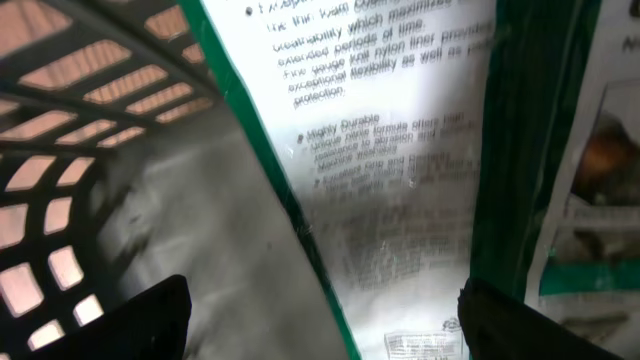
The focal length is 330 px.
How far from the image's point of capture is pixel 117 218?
18.8 centimetres

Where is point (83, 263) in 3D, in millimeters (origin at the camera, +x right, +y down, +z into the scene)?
(-130, 45, 175)

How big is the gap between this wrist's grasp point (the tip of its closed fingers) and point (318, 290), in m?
0.101

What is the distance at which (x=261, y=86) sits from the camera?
72 mm

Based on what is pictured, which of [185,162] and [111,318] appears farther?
[185,162]

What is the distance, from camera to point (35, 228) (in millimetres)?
151

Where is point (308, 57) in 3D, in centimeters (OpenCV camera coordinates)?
(-0.3, -2.6, 6.7)

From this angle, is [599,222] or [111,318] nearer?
[111,318]

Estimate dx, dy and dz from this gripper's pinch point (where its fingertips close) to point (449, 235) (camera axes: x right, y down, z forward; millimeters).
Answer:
(42, -16, 10)

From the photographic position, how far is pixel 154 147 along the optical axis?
179 mm

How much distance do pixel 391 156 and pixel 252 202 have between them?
0.386 ft

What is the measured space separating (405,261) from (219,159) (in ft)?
0.390

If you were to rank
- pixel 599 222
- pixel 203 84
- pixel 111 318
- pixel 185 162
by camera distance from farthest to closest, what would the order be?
pixel 185 162, pixel 203 84, pixel 599 222, pixel 111 318

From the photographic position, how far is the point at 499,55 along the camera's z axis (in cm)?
6.8

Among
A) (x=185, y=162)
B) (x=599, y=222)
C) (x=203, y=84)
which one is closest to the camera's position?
(x=599, y=222)

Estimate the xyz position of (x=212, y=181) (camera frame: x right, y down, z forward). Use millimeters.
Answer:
(-63, 1, 186)

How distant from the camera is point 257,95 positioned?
0.242 feet

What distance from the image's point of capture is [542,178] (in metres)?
0.086

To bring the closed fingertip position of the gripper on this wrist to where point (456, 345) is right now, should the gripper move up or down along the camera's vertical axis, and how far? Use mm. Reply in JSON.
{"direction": "down", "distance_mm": 39}

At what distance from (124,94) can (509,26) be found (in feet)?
0.401

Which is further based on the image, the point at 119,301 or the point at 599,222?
the point at 119,301

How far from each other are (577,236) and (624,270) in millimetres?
26

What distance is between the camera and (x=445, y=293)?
12.5 centimetres

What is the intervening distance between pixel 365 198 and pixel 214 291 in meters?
0.140

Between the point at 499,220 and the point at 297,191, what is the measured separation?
0.062 metres

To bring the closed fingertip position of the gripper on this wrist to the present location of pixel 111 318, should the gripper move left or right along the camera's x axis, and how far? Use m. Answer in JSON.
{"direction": "left", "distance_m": 0.043}

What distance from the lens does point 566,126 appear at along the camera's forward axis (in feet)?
0.247
